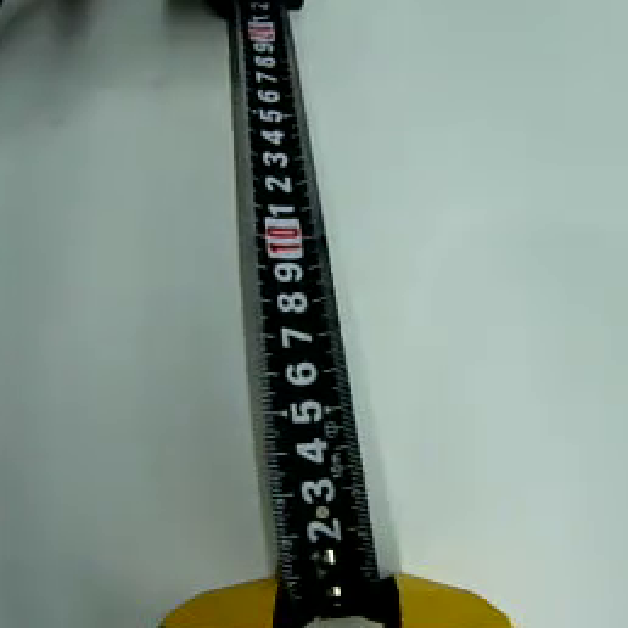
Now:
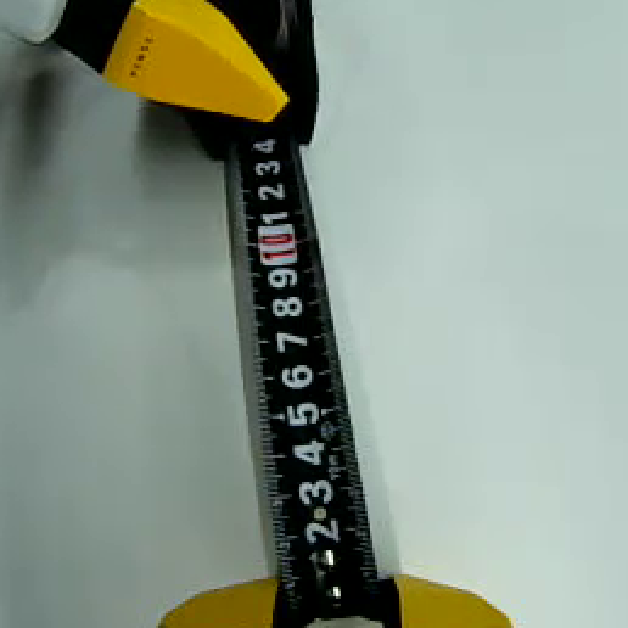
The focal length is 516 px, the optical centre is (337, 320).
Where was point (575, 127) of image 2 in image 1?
[522, 4]
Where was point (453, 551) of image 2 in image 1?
[422, 287]
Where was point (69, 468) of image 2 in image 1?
[85, 241]
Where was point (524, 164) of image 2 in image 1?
[476, 24]
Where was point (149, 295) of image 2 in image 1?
[168, 110]
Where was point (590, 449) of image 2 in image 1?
[540, 214]
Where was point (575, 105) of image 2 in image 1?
out of view
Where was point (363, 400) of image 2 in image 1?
[341, 169]
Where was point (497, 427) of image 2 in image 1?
[456, 191]
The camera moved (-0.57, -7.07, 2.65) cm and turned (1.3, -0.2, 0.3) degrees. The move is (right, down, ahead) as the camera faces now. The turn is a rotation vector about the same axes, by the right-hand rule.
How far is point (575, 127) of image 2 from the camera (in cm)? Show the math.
Same point in image 1: (522, 4)
Lens distortion: too large to triangulate
Depth by eye ≈ 17.6 cm
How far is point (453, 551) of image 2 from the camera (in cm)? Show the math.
Same point in image 1: (422, 287)
Lens distortion: too large to triangulate
Depth by eye ≈ 13.0 cm
